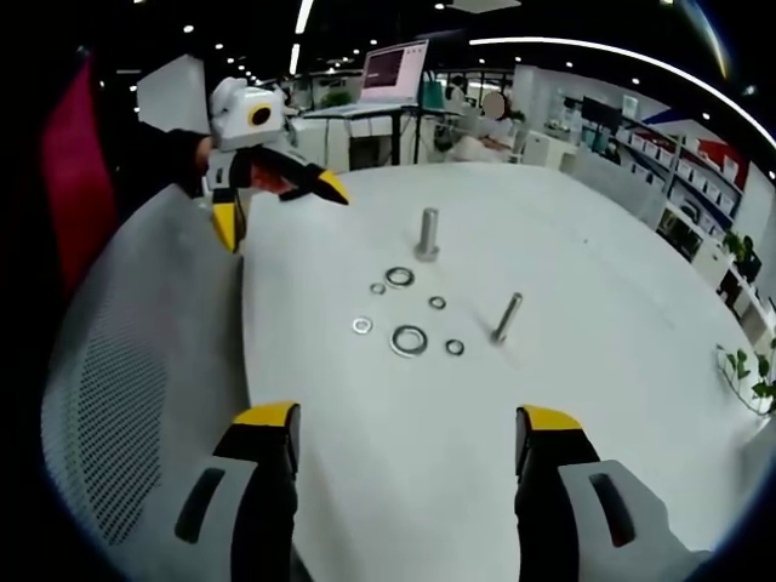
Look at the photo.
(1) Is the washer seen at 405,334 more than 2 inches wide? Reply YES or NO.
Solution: NO.
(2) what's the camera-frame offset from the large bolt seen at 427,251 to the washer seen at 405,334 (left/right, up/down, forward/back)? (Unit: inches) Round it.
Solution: Left 1 inch, down 4 inches, back 3 inches.
